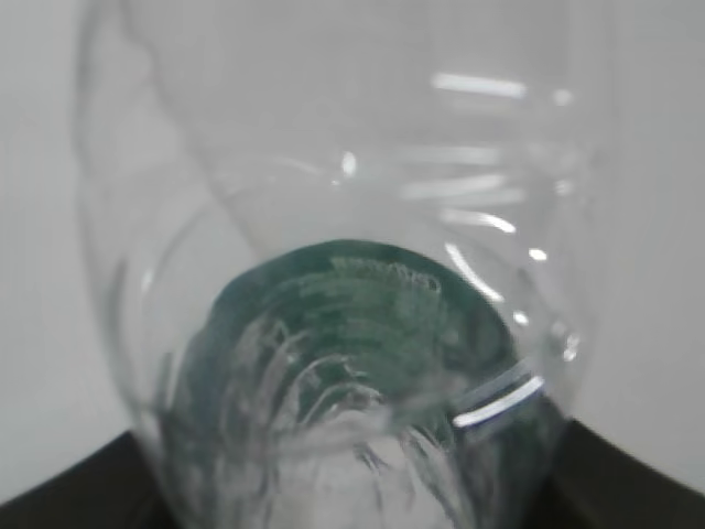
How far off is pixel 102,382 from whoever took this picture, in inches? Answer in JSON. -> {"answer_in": 13.0}
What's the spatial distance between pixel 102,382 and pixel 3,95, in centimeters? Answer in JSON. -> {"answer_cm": 23.0}
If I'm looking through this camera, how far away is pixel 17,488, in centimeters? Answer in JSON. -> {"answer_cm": 25.8}
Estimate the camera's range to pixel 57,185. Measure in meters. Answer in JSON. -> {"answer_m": 0.394}
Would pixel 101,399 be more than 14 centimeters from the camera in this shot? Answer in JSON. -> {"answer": true}
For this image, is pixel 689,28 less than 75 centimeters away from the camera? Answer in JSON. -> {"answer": true}
